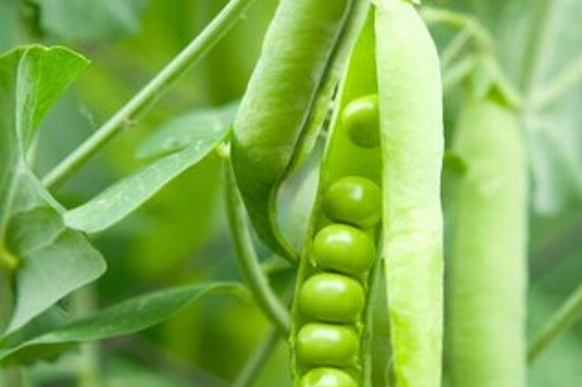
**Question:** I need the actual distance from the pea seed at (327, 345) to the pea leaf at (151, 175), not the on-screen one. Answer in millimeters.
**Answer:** About 42 millimeters apart.

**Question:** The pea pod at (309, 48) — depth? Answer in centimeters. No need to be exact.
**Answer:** Close to 33 centimeters.

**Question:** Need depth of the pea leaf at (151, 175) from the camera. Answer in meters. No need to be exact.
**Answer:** Roughly 0.36 meters from the viewpoint.

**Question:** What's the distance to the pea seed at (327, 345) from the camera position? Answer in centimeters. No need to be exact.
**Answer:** Around 34 centimeters.

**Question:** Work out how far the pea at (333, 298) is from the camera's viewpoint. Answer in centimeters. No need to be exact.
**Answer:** About 34 centimeters.

